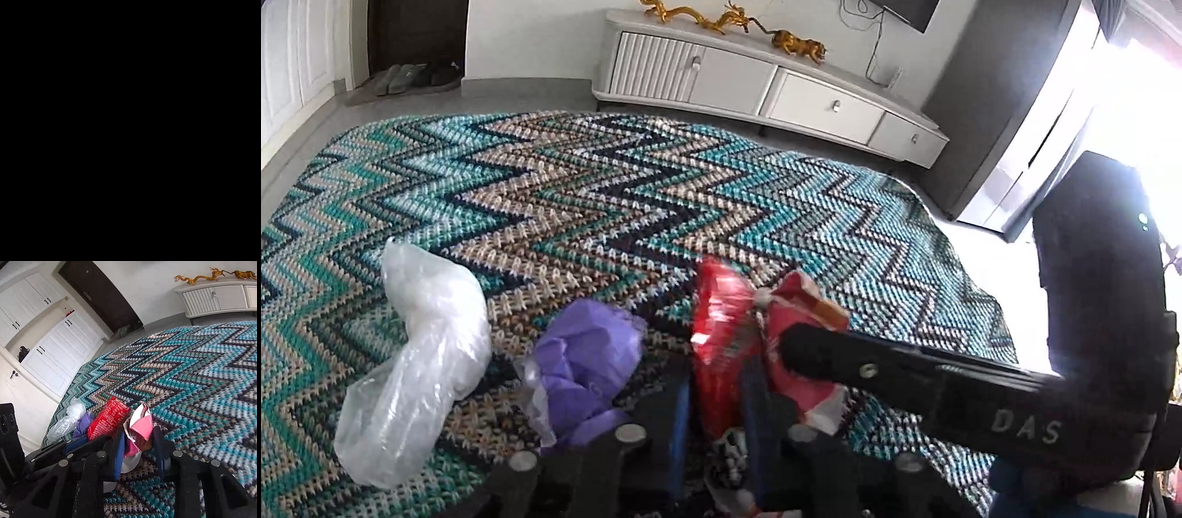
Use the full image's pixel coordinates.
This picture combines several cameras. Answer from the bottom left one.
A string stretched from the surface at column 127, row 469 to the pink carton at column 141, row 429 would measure 46 millimetres.
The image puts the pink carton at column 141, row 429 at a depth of 102 millimetres.
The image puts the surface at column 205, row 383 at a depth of 116 millimetres.
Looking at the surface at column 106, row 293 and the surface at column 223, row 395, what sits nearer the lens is the surface at column 223, row 395.
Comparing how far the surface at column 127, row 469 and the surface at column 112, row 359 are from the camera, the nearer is the surface at column 127, row 469.
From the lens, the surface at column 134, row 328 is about 1720 millimetres away.
